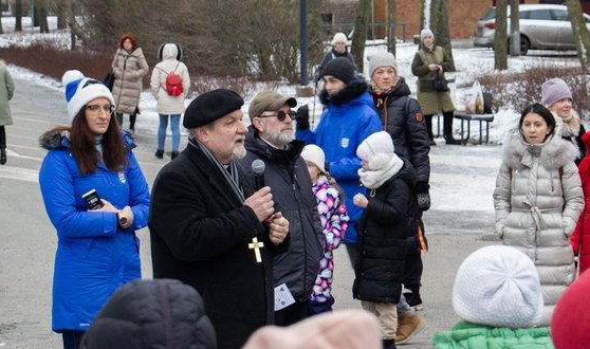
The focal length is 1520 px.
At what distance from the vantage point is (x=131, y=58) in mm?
22044

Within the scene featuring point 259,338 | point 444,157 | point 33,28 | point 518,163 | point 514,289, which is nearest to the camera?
point 259,338

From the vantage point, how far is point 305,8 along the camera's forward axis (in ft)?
77.6

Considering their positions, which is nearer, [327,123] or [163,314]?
[163,314]

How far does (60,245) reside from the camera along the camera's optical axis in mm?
7251

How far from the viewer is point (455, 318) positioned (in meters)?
10.4

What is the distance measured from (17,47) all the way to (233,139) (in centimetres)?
3632

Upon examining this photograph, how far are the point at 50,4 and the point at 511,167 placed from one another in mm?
31954

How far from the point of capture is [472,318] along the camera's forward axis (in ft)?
12.5

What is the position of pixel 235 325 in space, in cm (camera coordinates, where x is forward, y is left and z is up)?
(634, 25, -63)

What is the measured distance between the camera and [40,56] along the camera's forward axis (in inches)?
1469

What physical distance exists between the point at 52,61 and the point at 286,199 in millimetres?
28940

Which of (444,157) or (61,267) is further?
(444,157)

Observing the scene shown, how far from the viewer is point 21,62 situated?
38280 millimetres

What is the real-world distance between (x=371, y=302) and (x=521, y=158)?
4.33 ft

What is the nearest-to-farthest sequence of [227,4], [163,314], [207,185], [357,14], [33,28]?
[163,314]
[207,185]
[227,4]
[357,14]
[33,28]

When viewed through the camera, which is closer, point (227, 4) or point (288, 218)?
point (288, 218)

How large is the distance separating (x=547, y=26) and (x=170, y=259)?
40.1 m

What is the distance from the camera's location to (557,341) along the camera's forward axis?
2889mm

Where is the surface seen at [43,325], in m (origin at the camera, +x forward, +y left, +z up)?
(10.93, 1.78, -1.07)

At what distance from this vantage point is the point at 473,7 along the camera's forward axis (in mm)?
58493

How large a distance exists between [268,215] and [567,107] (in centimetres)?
463

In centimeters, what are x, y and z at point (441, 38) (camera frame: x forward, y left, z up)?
(3471, -335, 311)
